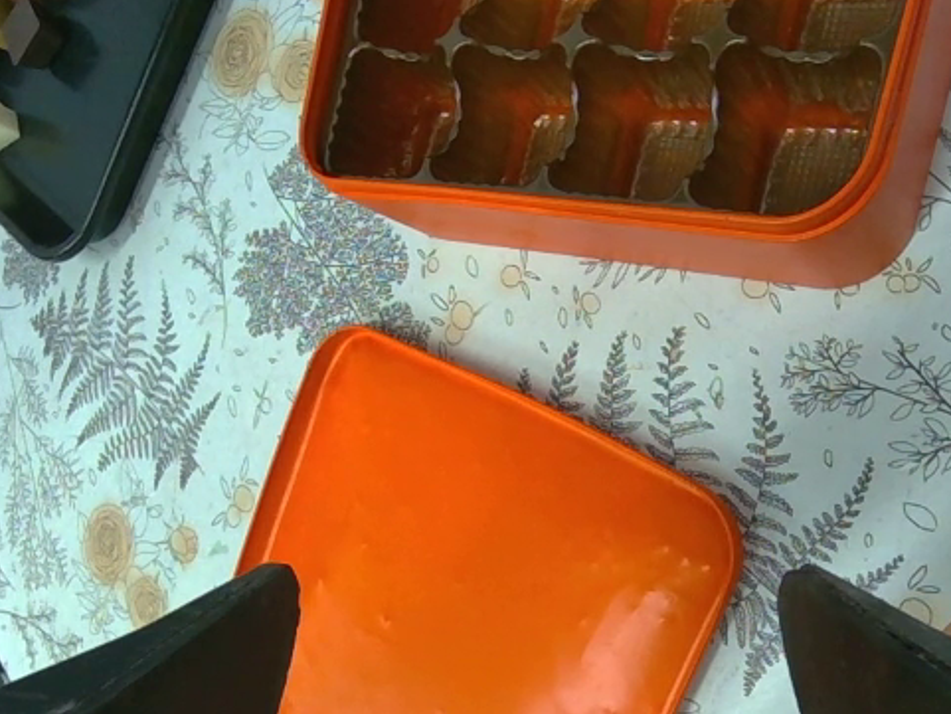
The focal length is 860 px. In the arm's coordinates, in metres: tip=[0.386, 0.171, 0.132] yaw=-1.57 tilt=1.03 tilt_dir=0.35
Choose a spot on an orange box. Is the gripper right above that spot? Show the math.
Orange box: pixel (827, 246)
Spot straight below the gripper: (741, 560)
Error right in the picture ~ 0.035 m
Error up in the picture ~ 0.079 m
Picture right, in the arm's axes = (cos(yaw), sin(yaw)) = (cos(-1.57), sin(-1.57)) = (0.001, -1.000)
Picture up, in the arm's axes = (-sin(yaw), cos(yaw)) = (1.000, 0.001)
Move = error right * picture right + error up * picture up = 0.035 * (0.001, -1.000) + 0.079 * (1.000, 0.001) = (0.079, -0.035) m
New position = tip + move = (0.386, 0.171) + (0.079, -0.035) = (0.465, 0.136) m
Distance to move = sqrt(0.079**2 + (-0.035)**2) = 0.086 m
Lined up (within 0.02 m)? 0.086 >= 0.02, so no
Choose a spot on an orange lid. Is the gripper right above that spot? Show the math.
Orange lid: pixel (513, 562)
Spot straight below the gripper: (741, 560)
Error right in the picture ~ -0.081 m
Error up in the picture ~ -0.001 m
Picture right, in the arm's axes = (cos(yaw), sin(yaw)) = (cos(-1.57), sin(-1.57)) = (0.001, -1.000)
Picture up, in the arm's axes = (-sin(yaw), cos(yaw)) = (1.000, 0.001)
Move = error right * picture right + error up * picture up = -0.081 * (0.001, -1.000) + (-0.001) * (1.000, 0.001) = (-0.001, 0.081) m
New position = tip + move = (0.386, 0.171) + (-0.001, 0.081) = (0.385, 0.252) m
Distance to move = sqrt((-0.001)**2 + 0.081**2) = 0.081 m
Lined up (within 0.02 m)? 0.081 >= 0.02, so no
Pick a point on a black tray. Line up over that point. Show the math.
Black tray: pixel (54, 186)
Spot straight below the gripper: (741, 560)
Error right in the picture ~ -0.362 m
Error up in the picture ~ 0.190 m
Picture right, in the arm's axes = (cos(yaw), sin(yaw)) = (cos(-1.57), sin(-1.57)) = (0.001, -1.000)
Picture up, in the arm's axes = (-sin(yaw), cos(yaw)) = (1.000, 0.001)
Move = error right * picture right + error up * picture up = -0.362 * (0.001, -1.000) + 0.190 * (1.000, 0.001) = (0.190, 0.362) m
New position = tip + move = (0.386, 0.171) + (0.190, 0.362) = (0.576, 0.533) m
Distance to move = sqrt(0.190**2 + 0.362**2) = 0.409 m
Lined up before the move (within 0.02 m)? 0.409 >= 0.02, so no
